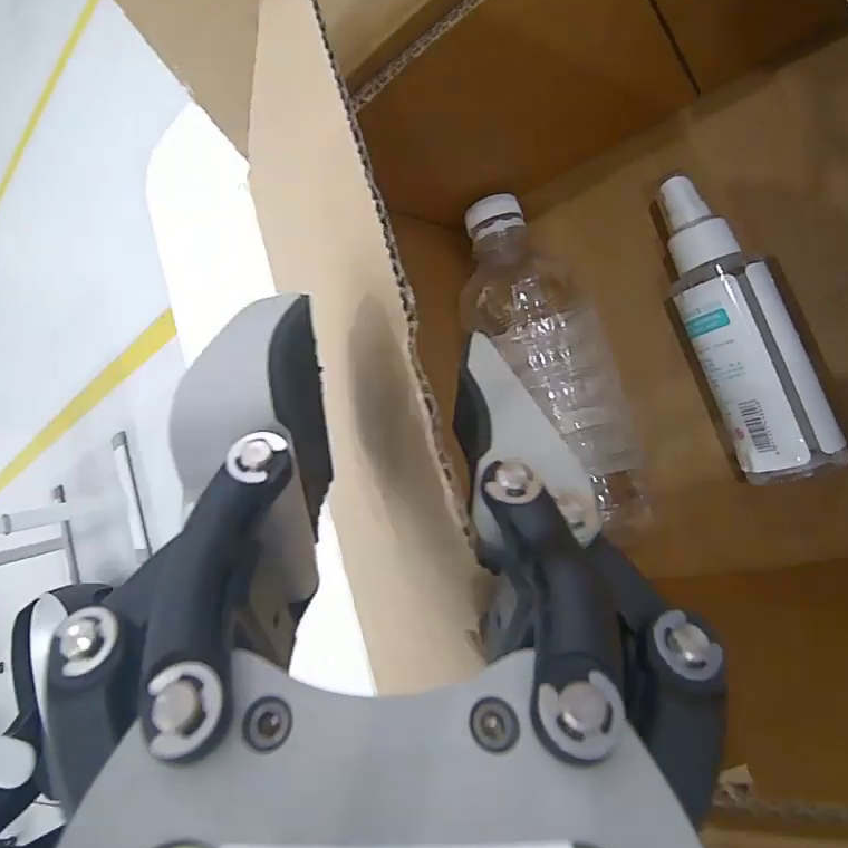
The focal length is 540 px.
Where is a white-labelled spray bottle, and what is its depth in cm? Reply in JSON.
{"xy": [752, 364], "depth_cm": 21.2}
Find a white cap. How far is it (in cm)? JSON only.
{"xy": [494, 212], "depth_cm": 28.1}
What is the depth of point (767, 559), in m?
0.240
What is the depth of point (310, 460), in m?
0.103
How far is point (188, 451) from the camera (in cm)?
9.2
